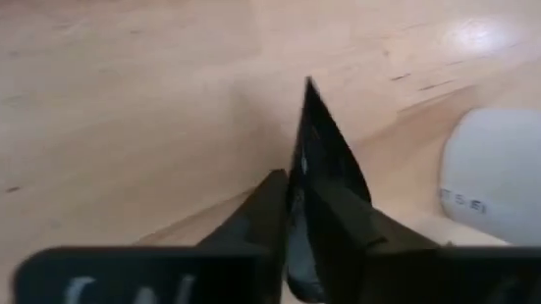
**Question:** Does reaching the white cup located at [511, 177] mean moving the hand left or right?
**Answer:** Right

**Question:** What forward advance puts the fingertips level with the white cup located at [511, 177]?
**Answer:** 1.5in

